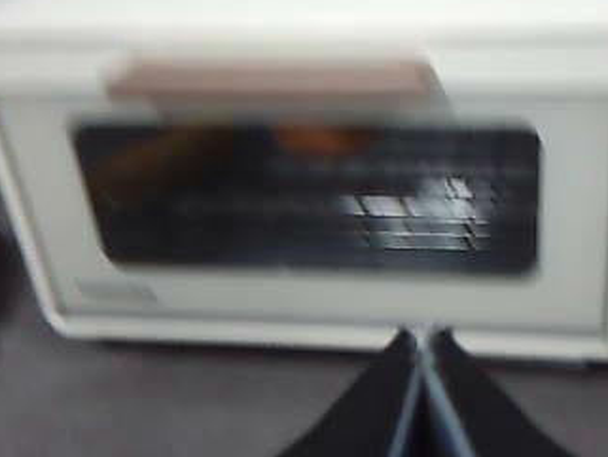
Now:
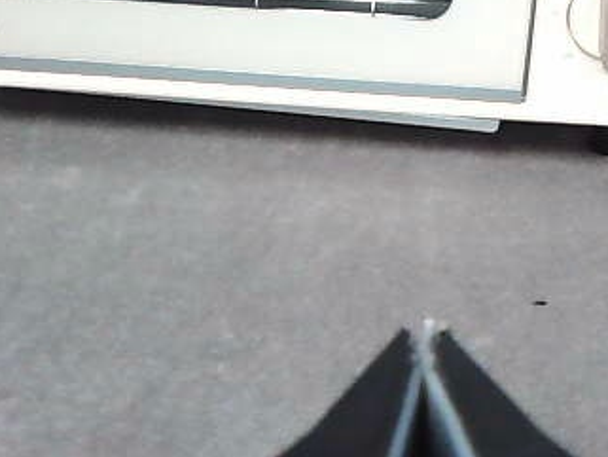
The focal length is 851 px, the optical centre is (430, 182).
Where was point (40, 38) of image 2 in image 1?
[192, 297]
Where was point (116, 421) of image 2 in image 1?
out of view
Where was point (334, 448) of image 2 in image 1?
on the gripper
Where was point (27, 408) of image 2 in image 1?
out of view
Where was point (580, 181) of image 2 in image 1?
out of view
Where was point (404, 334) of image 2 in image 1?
on the gripper
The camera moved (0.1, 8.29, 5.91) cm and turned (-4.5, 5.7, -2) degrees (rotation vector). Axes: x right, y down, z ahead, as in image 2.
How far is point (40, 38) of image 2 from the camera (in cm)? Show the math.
In image 1: (192, 297)
Lens distortion: small
Corrected for the turn = (192, 297) rotated by (4.5, -5.7, 2) degrees = (97, 222)
Disparity in y = 222 - 38 = 184 px
Pixels from centre = 222 - 182 = 40 px
Depth = (focal length * move down - pixels from centre * move ahead) / disparity = (851 * 8.29 - 40 * 5.91) / 184 = (7054.79 - 236.4) / 184 = 6818.39 / 184 = 37.1 cm
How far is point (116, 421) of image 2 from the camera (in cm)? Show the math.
In image 1: out of view, so can't triangulate
Estimated depth: about 26.4 cm
